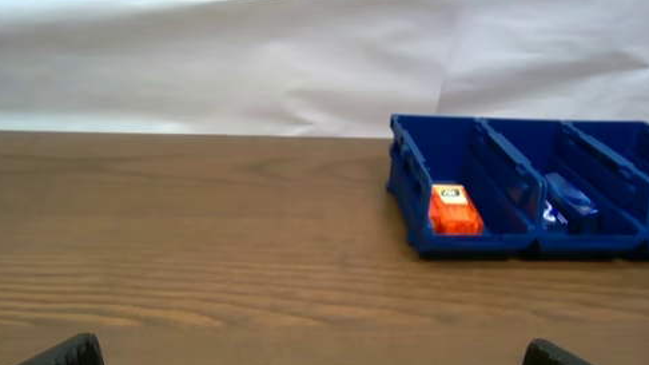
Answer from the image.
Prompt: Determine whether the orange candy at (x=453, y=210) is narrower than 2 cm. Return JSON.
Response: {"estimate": false}

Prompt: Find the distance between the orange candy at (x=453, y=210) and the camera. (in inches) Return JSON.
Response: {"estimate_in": 15.8}

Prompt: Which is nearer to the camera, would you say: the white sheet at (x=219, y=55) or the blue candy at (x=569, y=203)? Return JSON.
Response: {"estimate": "blue candy"}

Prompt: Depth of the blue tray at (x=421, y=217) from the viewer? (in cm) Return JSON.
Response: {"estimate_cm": 38.6}

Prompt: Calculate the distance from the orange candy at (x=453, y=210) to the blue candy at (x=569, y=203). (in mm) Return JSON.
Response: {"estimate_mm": 116}

